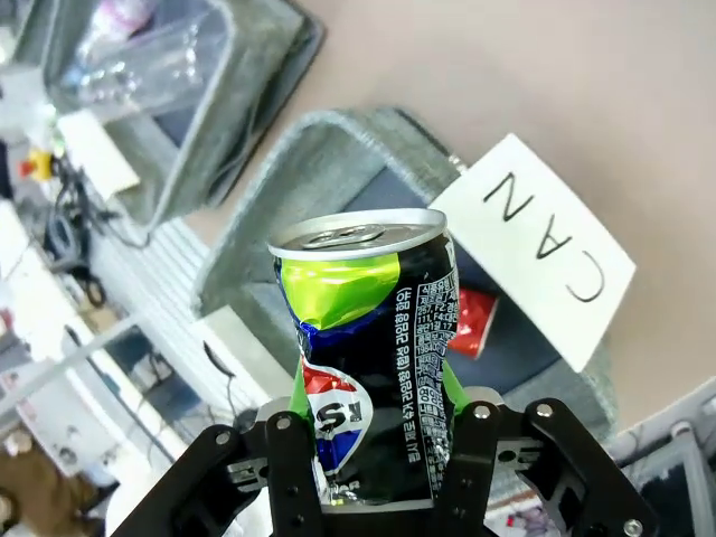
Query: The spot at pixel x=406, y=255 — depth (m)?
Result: 0.101 meters
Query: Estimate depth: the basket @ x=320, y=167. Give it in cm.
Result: 25.3 centimeters
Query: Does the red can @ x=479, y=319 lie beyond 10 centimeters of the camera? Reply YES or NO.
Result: YES
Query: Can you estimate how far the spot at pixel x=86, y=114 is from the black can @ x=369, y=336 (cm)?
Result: 37.7 centimeters
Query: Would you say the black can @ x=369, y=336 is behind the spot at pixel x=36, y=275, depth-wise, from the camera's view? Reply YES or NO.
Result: NO
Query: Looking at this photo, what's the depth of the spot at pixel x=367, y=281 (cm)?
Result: 9.9 centimeters
